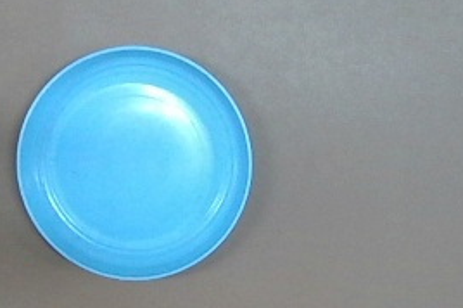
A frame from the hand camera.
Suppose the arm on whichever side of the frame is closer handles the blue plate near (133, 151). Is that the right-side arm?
no
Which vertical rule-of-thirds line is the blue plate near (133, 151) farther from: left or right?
right
